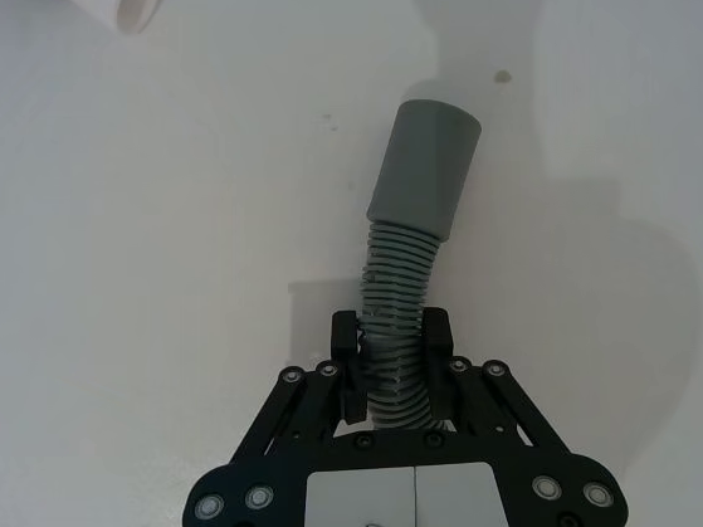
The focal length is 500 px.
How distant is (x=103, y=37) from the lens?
0.537 ft

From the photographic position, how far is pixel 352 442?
0.381ft

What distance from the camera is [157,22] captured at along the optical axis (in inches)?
6.37

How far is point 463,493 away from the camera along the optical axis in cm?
10.0

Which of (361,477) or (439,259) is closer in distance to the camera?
(361,477)

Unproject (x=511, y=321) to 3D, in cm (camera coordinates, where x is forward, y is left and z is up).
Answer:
(15.8, -5.2, -1.9)

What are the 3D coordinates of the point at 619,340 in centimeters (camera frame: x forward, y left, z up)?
(15.5, -8.7, -2.5)

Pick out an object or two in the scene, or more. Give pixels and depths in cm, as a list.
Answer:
- plain grey cuff [425,162]: 14.4 cm

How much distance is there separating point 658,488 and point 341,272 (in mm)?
128

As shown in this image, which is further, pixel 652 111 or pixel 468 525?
pixel 652 111

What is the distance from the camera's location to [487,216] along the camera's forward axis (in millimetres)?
157

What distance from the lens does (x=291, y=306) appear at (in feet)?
0.538

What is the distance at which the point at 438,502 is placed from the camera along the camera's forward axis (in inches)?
3.89

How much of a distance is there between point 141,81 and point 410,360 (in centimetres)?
12.6

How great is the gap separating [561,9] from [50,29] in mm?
163

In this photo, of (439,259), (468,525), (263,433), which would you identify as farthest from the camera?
(439,259)

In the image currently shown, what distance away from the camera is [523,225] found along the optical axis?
6.12 inches
